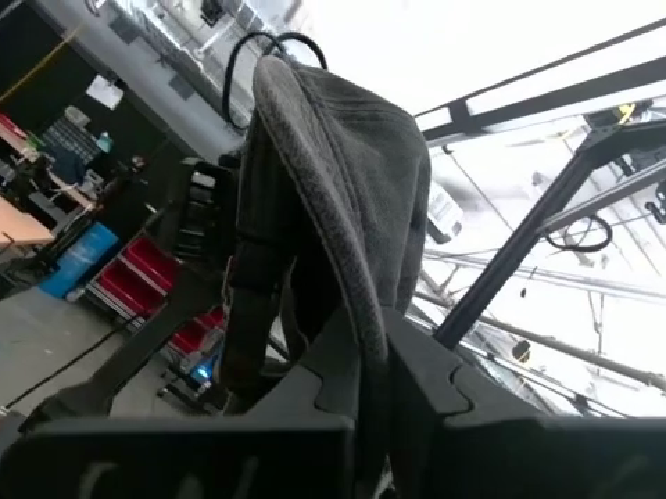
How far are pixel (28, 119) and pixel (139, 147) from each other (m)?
Around 0.98 meters.
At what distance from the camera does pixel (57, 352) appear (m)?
Around 3.05 meters.
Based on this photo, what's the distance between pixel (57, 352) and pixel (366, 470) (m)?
Around 3.60 meters.
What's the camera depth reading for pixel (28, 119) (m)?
Around 4.13 meters.
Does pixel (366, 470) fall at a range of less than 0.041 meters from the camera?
No.
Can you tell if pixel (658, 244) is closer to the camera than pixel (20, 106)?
Yes.
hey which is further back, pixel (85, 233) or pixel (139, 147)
Pixel (139, 147).
